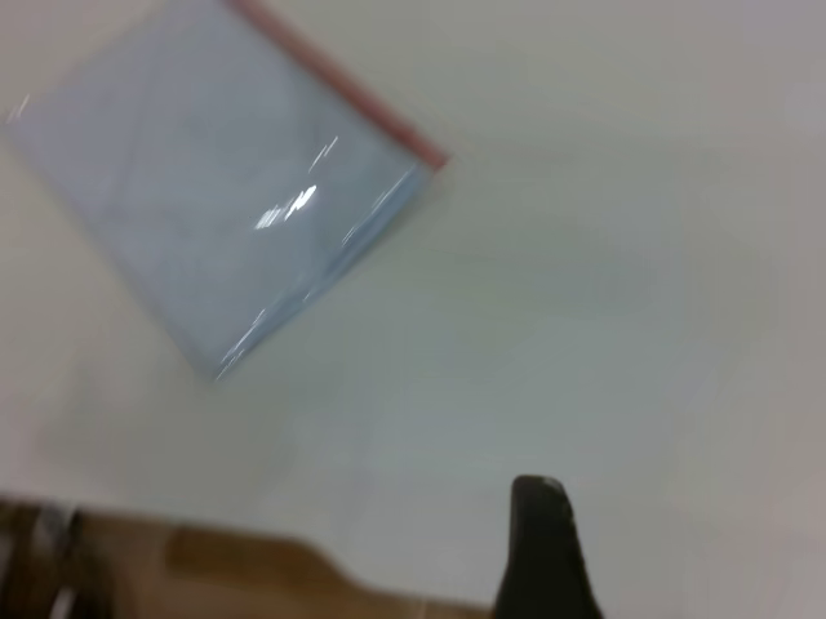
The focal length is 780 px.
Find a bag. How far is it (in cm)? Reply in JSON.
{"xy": [221, 182], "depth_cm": 60.9}
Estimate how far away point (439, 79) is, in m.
0.616
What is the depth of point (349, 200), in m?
0.588
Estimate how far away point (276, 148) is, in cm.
61.3
